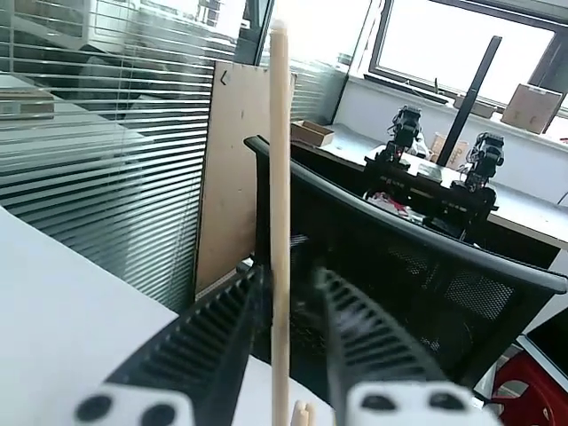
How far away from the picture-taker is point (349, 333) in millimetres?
98

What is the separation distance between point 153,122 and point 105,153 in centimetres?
14.0

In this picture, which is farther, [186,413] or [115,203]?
[115,203]

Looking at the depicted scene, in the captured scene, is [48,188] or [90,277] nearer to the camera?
[90,277]

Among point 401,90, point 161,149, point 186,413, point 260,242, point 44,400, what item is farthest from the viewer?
point 401,90

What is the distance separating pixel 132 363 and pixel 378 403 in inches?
2.07

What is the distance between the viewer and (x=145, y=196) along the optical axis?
1.041 m

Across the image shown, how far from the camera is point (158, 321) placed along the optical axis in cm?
47.5

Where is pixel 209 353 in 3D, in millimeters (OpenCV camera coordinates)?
(-19, 33, 94)

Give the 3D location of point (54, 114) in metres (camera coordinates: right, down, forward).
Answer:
(-0.461, -0.192, 0.779)

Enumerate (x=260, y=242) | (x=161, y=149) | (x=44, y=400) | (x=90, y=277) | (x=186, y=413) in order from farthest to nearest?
(x=161, y=149), (x=260, y=242), (x=90, y=277), (x=44, y=400), (x=186, y=413)

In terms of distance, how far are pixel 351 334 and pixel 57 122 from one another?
866mm

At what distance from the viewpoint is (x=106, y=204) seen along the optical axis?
0.955m

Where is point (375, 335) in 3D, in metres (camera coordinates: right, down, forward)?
(0.020, 0.030, 0.097)

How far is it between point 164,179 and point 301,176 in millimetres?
625

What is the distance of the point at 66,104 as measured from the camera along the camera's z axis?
2.592ft

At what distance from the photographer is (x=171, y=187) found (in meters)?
1.104

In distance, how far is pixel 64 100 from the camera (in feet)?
2.579

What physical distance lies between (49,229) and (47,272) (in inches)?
16.32

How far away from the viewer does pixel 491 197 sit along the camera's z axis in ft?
3.678

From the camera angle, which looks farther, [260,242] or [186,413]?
[260,242]

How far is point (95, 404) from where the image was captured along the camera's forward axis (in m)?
0.073

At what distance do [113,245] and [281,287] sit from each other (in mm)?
993
